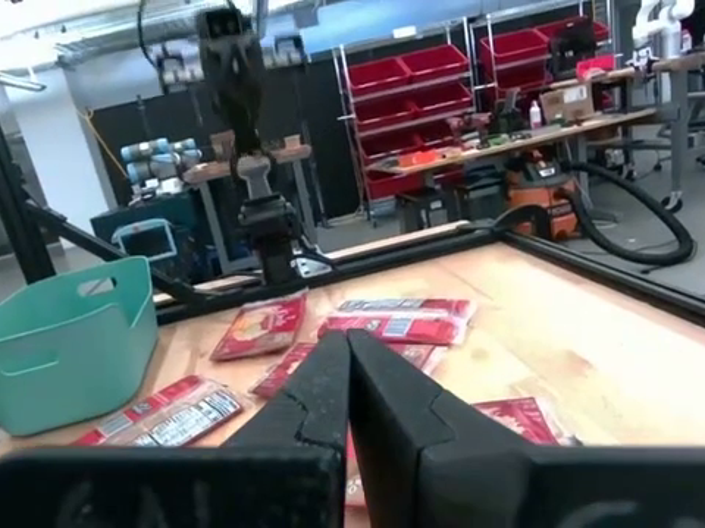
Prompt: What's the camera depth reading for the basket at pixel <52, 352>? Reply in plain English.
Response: It's 46.9 cm away.

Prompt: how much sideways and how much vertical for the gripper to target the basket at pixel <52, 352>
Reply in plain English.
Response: Shift 25.3 cm to the left and 18.9 cm down.

